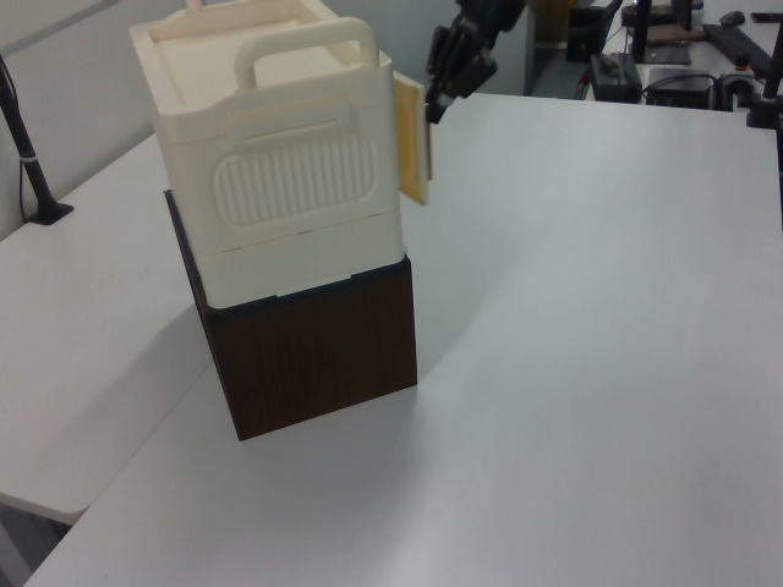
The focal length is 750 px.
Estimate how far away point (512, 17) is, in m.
0.82
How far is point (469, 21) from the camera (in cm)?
84.5
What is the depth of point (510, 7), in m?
0.81
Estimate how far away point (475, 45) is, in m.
0.82
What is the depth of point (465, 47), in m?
0.84
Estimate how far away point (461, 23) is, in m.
0.86
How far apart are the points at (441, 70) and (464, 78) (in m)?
0.06
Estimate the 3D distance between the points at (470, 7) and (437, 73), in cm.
8.9
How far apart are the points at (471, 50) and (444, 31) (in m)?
0.08
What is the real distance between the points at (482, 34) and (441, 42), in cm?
8.8
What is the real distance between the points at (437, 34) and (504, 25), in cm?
10.6
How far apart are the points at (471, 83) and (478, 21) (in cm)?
6.7
